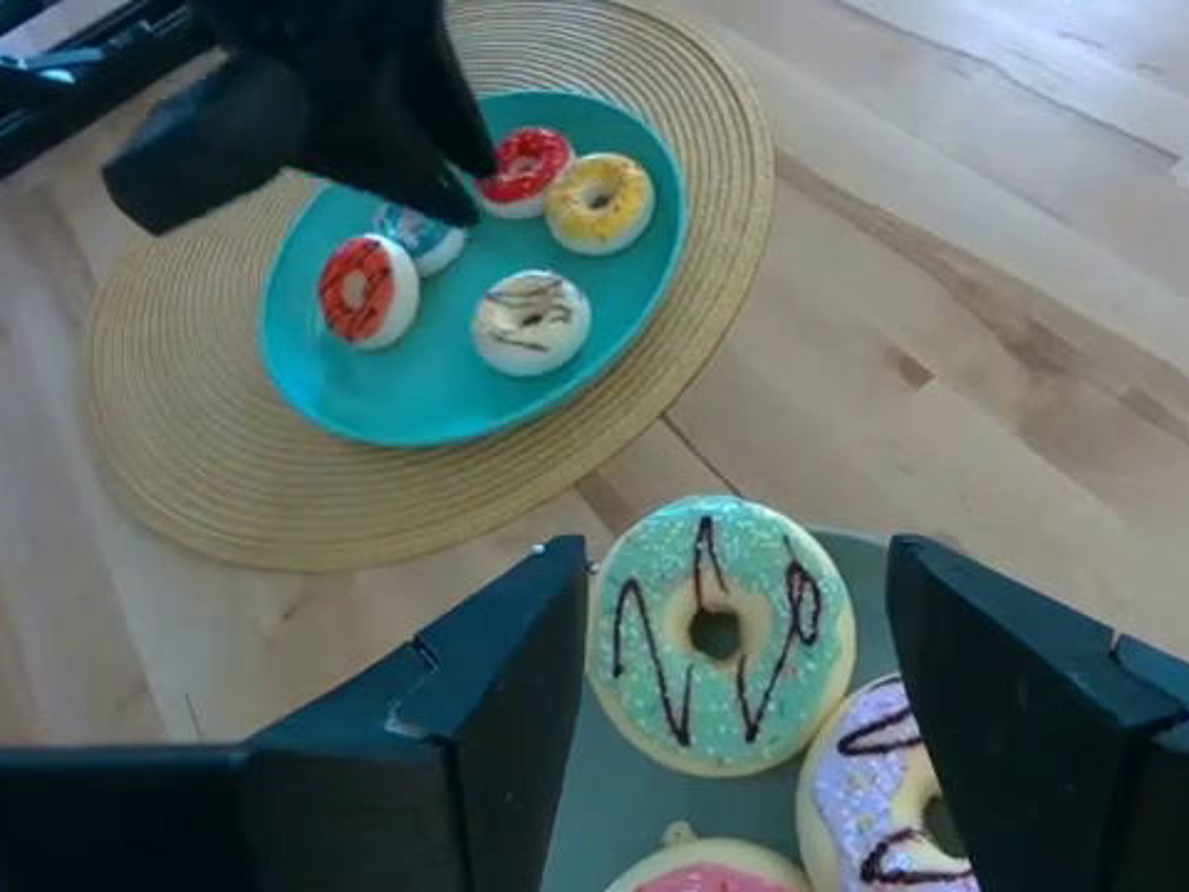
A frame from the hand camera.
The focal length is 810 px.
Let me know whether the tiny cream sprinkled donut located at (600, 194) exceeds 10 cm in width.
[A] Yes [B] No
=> [B] No
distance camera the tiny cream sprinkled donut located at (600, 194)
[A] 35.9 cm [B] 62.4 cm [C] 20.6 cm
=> [A] 35.9 cm
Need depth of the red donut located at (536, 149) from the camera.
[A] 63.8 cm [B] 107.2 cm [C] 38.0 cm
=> [C] 38.0 cm
